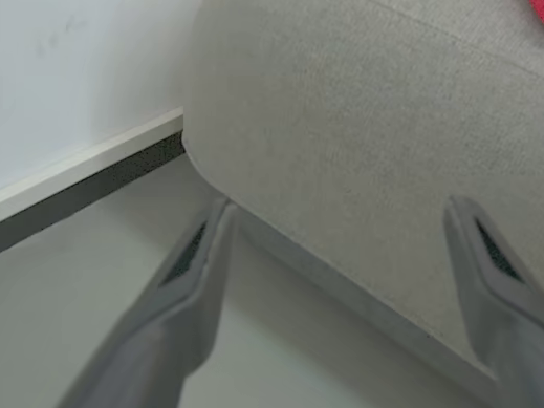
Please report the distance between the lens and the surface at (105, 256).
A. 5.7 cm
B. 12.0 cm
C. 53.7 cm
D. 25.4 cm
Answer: C. 53.7 cm
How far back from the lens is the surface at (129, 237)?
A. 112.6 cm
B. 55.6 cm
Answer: B. 55.6 cm
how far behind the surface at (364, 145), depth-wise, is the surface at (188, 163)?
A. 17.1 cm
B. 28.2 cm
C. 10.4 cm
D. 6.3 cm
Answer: B. 28.2 cm
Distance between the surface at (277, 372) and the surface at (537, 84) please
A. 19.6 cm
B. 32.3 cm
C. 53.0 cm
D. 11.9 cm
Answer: B. 32.3 cm
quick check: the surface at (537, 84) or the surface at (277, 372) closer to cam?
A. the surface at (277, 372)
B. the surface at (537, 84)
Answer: B. the surface at (537, 84)
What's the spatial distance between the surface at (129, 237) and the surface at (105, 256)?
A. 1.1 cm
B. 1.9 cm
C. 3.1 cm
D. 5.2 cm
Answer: C. 3.1 cm
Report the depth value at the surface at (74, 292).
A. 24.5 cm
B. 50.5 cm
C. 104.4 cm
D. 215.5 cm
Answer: B. 50.5 cm
